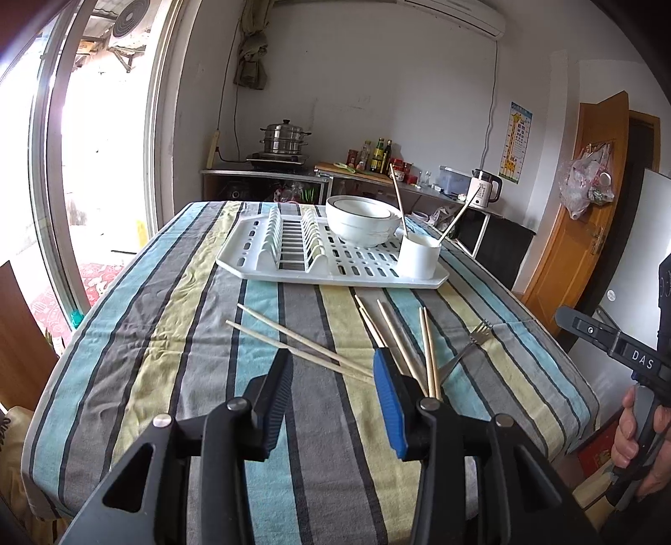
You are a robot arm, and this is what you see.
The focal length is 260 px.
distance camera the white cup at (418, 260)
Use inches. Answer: 15.6 in
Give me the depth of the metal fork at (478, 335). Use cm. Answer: 32.4 cm
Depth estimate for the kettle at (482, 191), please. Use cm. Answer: 127.2 cm
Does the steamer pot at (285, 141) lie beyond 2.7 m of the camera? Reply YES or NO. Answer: NO
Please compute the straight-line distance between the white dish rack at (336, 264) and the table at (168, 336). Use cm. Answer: 27.7 cm
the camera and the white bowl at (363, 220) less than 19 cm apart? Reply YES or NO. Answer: NO
